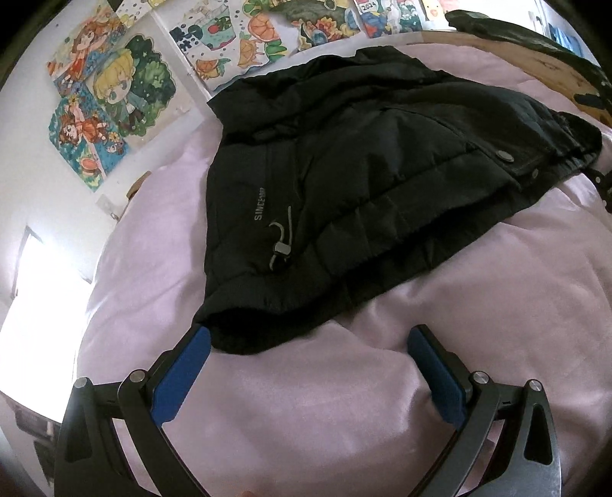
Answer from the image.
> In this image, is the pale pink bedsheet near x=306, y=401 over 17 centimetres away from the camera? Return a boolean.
False
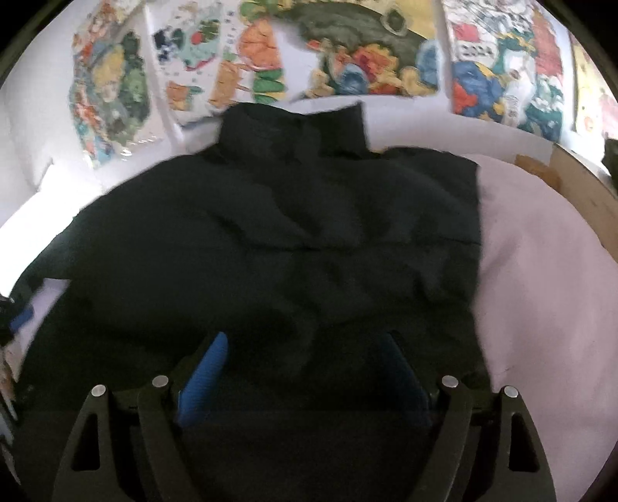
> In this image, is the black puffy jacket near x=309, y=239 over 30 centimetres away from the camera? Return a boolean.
False
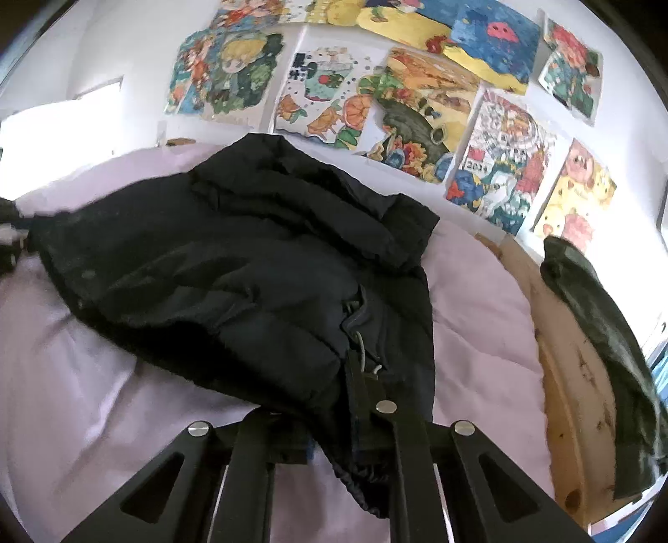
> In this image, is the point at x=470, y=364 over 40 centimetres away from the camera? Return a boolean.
False
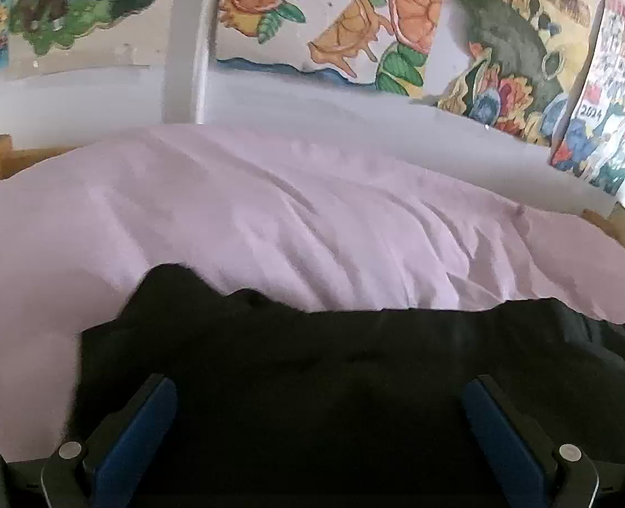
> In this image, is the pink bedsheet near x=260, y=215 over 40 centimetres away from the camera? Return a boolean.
False
